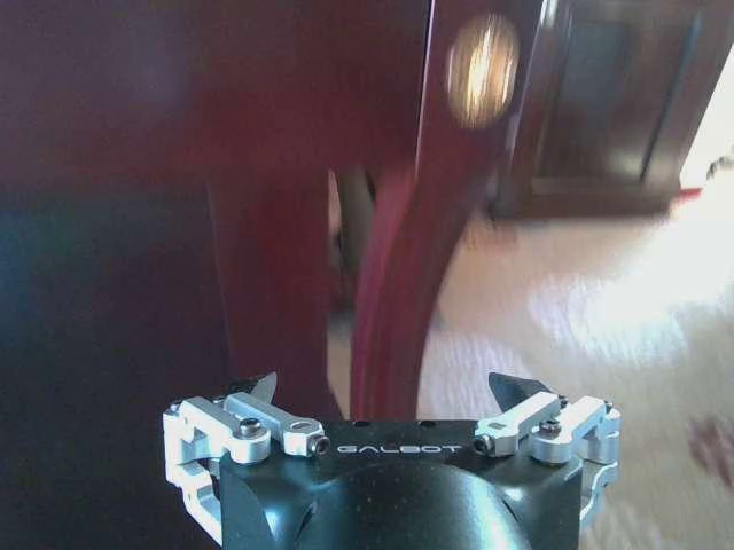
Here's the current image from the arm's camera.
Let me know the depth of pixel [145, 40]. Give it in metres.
Looks like 0.189 m.
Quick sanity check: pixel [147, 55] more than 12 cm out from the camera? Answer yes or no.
yes
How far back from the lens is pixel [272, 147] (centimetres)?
Roughly 22.7 cm from the viewpoint.
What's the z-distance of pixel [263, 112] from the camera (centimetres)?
21.7 cm, roughly.
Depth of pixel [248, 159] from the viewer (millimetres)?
Roughly 227 mm.
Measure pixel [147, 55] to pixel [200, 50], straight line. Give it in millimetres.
Approximately 22 mm.
